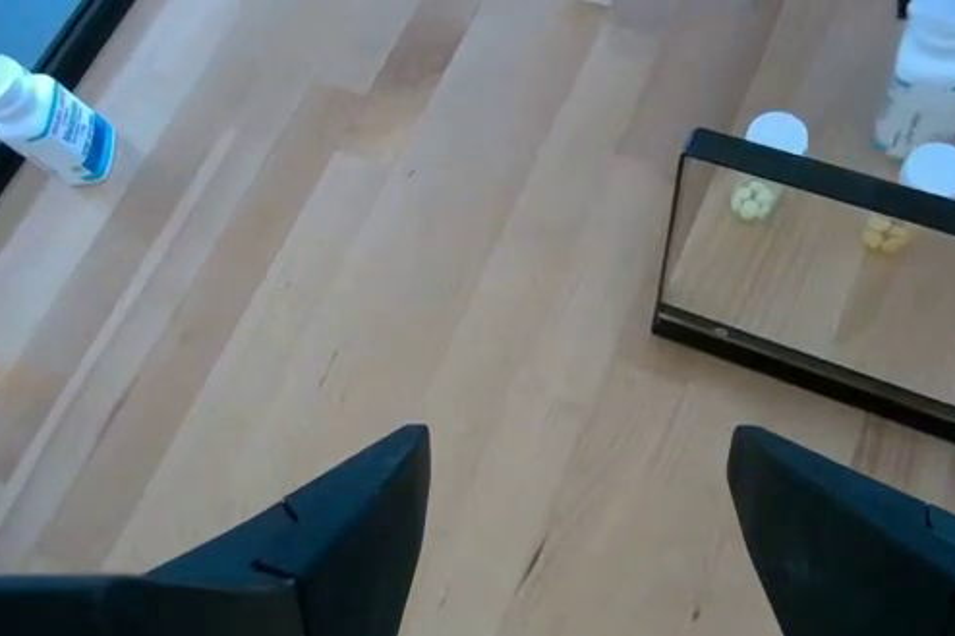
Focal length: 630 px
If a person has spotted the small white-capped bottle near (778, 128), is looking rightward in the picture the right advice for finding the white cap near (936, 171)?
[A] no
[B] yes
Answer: [B]
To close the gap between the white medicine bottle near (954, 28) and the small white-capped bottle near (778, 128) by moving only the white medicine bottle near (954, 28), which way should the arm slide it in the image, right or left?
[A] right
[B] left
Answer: [B]
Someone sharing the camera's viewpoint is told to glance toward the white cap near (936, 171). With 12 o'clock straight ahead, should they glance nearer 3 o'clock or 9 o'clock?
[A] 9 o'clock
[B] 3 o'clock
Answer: [B]
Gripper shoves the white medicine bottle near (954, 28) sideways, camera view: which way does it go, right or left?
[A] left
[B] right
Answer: [B]
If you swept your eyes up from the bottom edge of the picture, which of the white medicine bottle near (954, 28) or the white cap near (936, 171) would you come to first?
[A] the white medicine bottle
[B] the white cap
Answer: [B]
